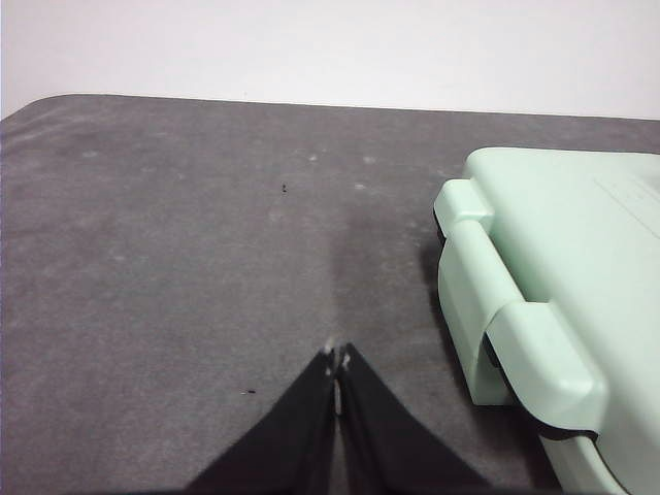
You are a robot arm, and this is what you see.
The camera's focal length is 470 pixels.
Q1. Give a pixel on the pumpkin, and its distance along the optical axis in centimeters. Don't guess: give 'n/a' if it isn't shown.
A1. n/a

Q2. Please compare the spot at 23,473 and the spot at 634,112 and say which is nearer to the camera.
A2. The spot at 23,473.

Q3. So which is further, the spot at 241,461 or the spot at 493,277?
A3. The spot at 493,277.

